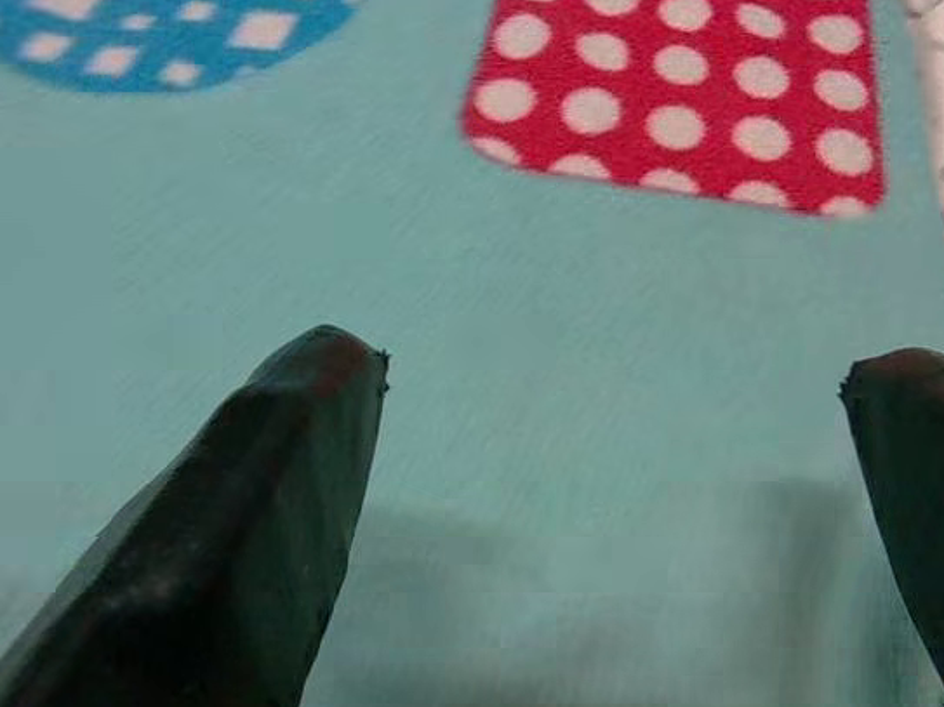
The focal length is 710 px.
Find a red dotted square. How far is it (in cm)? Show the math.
Position in the image: (687, 65)
Opposite edges: (483, 51), (873, 78)
Size in pixels = sqrt((873 - 483)^2 + (78 - 51)^2) = 391 px
Real size: about 13.5 cm
Distance from the camera = focal length * real size / size in pixels = 710 * 13.5 / 391 = 24.5 cm
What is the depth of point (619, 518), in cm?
15.4
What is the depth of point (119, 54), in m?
0.218
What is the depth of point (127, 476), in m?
0.150
